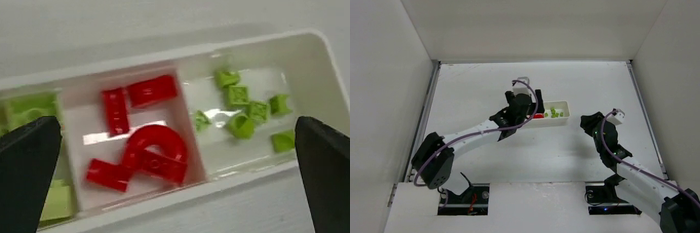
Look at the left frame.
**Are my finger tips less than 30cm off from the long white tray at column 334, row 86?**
Yes.

